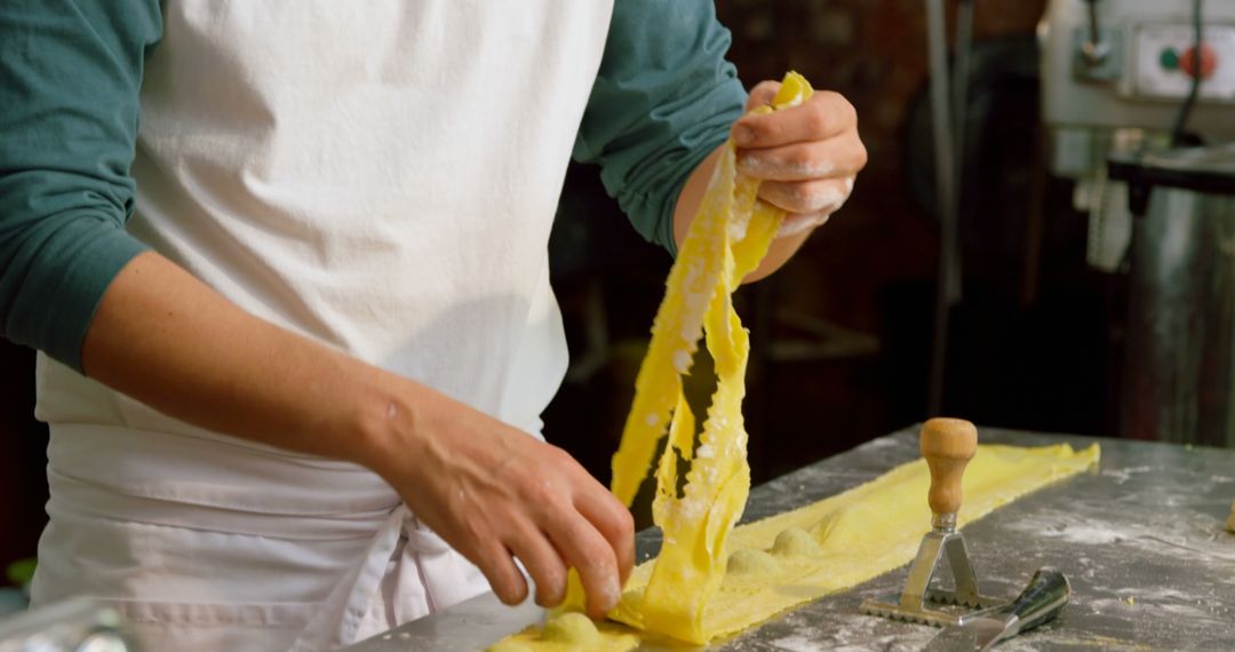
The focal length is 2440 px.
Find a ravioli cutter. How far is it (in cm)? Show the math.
Location: (942, 538)
Endpoints: (930, 623), (953, 419)
Apparent size = sqrt((953 - 930)^2 + (623 - 419)^2) = 205 px
True size ≈ 11.0 cm
Depth = focal length * true size / apparent size = 2440 * 11.0 / 205 = 130.9 cm
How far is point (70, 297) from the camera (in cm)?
119.3
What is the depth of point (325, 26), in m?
1.334
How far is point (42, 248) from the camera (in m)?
1.187
